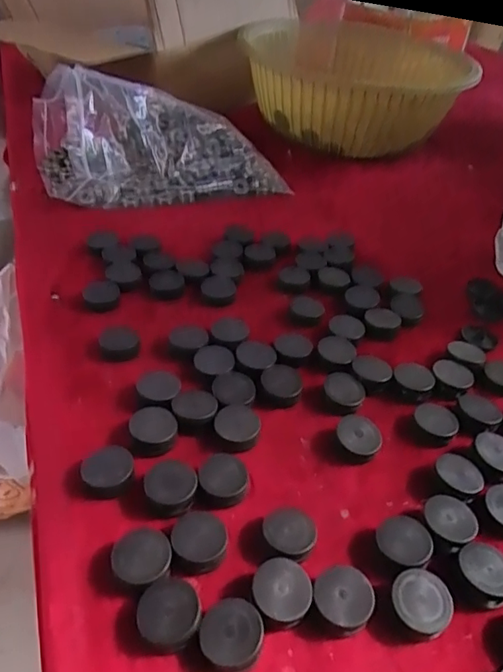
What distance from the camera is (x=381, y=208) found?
0.711 m

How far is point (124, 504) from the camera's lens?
0.334 meters

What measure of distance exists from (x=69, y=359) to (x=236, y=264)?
18.9 centimetres

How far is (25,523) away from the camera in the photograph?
996 mm

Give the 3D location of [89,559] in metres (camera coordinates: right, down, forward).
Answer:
(-0.095, 0.131, 0.306)

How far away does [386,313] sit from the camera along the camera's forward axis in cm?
48.8

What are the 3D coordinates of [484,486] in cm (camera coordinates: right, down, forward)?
(15.8, 10.1, 35.3)

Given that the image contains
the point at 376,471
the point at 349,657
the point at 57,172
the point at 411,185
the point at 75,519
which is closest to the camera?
the point at 349,657

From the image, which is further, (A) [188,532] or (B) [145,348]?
(B) [145,348]

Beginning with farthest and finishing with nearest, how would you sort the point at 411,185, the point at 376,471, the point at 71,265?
1. the point at 411,185
2. the point at 71,265
3. the point at 376,471

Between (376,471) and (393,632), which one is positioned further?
(376,471)

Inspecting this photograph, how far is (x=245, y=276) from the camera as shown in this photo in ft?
1.712

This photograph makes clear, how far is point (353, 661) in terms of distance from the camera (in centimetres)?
27.9

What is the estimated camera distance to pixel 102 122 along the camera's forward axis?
0.596m

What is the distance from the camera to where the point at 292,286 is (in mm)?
515

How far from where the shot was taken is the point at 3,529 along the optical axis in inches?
39.24

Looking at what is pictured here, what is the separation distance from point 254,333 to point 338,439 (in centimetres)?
13.2

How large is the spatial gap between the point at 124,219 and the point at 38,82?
1.109ft

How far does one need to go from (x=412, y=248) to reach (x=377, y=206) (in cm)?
7.5

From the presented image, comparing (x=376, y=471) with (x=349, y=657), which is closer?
(x=349, y=657)

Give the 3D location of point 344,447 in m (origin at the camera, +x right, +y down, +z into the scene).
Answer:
(0.067, 0.080, 0.374)

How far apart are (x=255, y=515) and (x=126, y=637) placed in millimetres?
102

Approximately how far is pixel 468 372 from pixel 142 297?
11.53 inches
